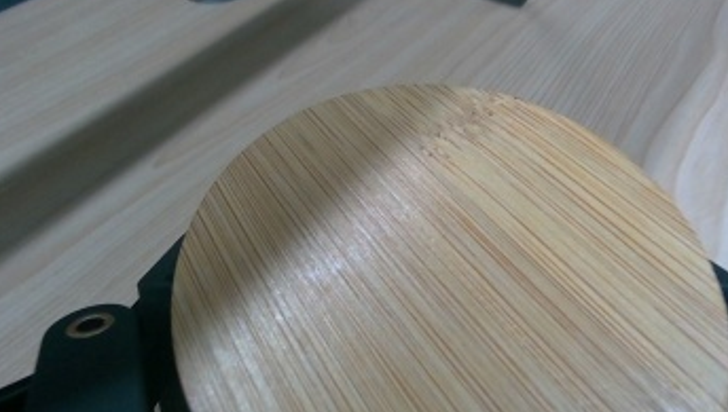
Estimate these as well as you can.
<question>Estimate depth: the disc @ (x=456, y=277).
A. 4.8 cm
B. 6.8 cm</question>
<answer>B.</answer>
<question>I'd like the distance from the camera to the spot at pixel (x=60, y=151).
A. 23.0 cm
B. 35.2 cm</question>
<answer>A.</answer>
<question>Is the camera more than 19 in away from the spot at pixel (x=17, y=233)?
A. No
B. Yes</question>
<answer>A.</answer>
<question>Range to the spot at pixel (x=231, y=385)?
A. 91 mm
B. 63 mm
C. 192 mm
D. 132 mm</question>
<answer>B.</answer>
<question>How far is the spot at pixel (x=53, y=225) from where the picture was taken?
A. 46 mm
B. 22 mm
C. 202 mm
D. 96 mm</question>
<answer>C.</answer>
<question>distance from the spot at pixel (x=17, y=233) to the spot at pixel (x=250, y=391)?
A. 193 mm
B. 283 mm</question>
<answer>A.</answer>
